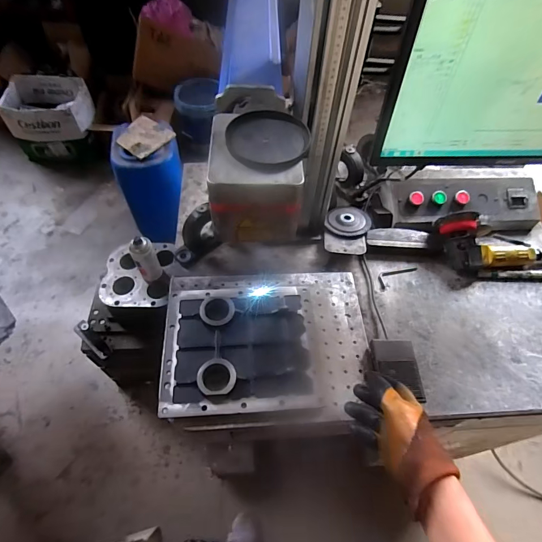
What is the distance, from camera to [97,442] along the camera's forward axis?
1214 mm

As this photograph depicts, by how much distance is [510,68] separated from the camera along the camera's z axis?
1.534ft

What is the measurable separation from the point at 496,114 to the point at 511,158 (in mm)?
103

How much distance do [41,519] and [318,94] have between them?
52.88 inches

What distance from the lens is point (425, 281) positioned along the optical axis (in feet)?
2.307

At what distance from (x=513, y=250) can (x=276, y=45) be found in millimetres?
572

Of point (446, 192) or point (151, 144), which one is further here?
point (151, 144)

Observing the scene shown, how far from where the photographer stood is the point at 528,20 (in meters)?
0.423

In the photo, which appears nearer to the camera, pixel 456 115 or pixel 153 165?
pixel 456 115

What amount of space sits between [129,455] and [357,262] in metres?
1.008

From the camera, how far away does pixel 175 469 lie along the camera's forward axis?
1.181 meters

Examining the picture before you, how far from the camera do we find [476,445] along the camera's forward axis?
0.778 meters

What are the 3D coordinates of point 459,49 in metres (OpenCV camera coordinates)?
(0.232, -0.272, 0.446)

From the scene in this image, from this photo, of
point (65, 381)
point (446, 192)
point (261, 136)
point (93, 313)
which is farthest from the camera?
point (65, 381)

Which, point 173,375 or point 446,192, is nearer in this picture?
point 173,375

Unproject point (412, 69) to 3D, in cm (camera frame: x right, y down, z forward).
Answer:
(18.1, -25.8, 46.5)

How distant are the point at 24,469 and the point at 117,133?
1201 mm

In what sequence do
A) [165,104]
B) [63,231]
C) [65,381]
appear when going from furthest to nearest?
1. [165,104]
2. [63,231]
3. [65,381]

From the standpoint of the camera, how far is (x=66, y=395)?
4.260ft

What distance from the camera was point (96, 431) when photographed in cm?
123.3

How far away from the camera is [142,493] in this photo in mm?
1149

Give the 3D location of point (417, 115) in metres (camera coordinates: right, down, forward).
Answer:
(0.210, -0.221, 0.519)

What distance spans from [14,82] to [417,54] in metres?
2.217
